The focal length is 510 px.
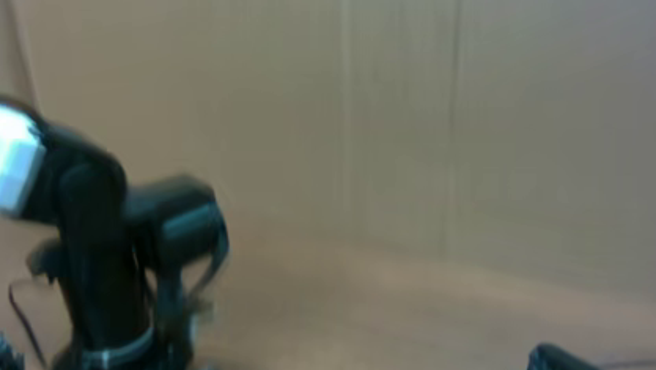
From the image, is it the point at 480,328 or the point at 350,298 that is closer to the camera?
the point at 480,328

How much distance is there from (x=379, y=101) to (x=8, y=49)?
2.517 feet

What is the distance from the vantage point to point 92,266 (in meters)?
0.326

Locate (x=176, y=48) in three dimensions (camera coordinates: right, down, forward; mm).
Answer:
(-233, -211, 764)

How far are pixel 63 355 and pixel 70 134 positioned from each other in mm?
200

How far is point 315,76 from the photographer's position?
0.679 m

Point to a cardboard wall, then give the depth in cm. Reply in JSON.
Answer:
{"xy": [441, 87], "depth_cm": 61.3}

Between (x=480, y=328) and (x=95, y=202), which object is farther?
(x=480, y=328)

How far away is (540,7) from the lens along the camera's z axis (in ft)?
1.759

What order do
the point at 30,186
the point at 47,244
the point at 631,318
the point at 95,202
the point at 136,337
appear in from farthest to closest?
1. the point at 631,318
2. the point at 136,337
3. the point at 47,244
4. the point at 95,202
5. the point at 30,186

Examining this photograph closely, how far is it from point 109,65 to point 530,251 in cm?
71.1

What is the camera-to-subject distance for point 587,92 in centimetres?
54.9

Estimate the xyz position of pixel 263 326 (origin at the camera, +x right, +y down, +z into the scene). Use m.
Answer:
(-0.073, 0.159, 0.570)

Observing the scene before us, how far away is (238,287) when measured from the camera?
63.9 cm

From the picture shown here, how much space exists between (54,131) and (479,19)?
44.9 cm

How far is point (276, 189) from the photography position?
0.785 meters

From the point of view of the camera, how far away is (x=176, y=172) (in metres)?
0.870

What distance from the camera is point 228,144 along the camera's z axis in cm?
79.3
